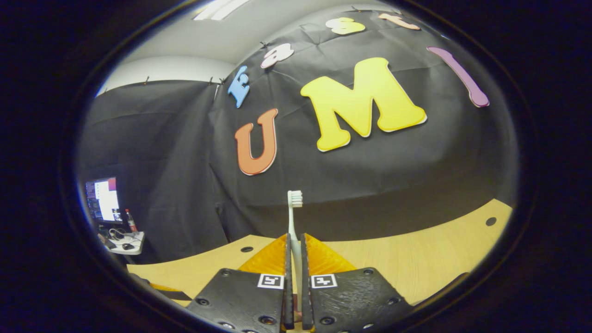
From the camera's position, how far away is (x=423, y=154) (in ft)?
0.900

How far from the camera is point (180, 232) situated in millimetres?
495
